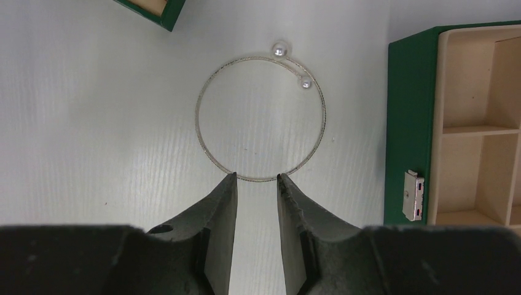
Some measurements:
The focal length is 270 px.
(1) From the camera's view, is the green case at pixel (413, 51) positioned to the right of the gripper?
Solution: Yep
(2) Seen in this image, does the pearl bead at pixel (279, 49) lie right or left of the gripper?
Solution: right
